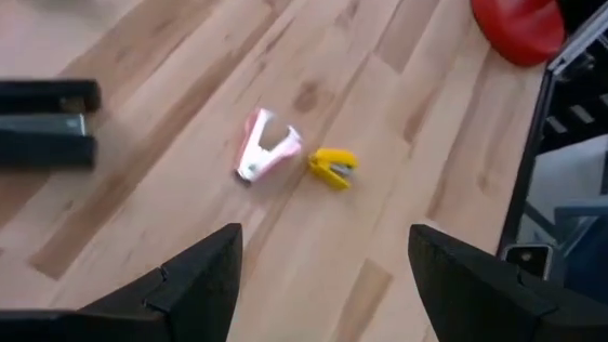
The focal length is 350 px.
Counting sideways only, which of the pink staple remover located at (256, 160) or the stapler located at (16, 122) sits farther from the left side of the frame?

the pink staple remover

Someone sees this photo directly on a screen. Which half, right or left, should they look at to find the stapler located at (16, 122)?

left

